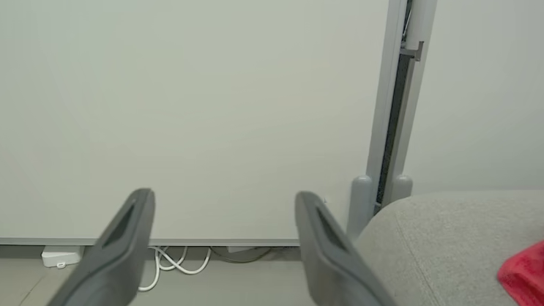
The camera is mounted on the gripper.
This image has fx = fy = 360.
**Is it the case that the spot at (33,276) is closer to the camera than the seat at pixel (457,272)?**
No.

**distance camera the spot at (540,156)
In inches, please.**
About 29.7 in.

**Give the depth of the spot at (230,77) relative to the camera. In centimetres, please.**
About 66.9 cm.

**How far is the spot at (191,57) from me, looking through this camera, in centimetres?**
About 65.2 cm.

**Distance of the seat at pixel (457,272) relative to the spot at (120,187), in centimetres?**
About 64.6 cm.

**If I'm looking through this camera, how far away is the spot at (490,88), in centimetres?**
About 69.7 cm.

